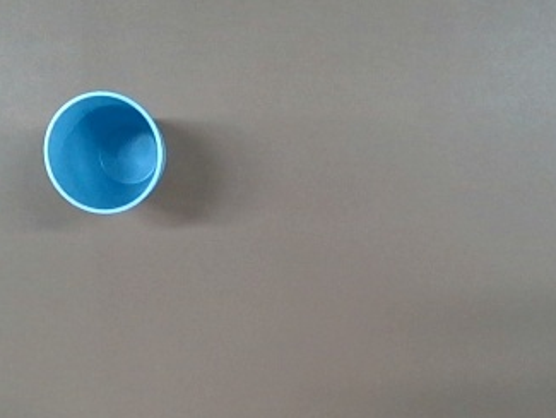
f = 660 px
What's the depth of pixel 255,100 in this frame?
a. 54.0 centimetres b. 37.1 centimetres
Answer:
a
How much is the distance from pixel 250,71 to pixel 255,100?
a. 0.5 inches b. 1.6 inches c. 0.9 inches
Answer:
c
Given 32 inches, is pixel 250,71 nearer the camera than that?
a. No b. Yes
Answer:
b
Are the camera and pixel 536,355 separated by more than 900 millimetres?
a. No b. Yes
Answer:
a
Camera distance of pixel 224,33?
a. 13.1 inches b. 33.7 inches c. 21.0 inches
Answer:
c
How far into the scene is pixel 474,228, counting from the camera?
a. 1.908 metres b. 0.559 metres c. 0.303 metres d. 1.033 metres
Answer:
b
